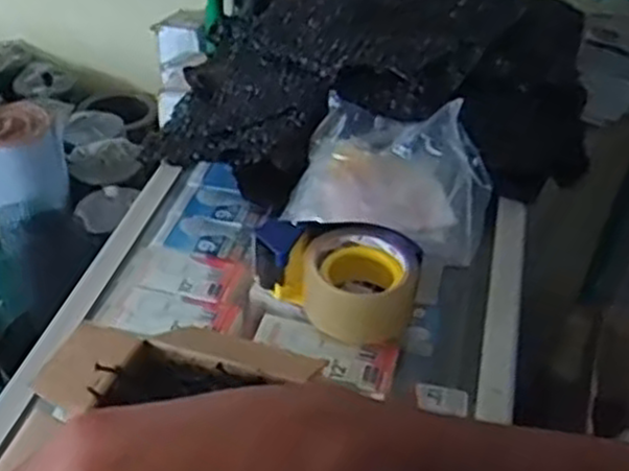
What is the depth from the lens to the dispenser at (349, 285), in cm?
70.5
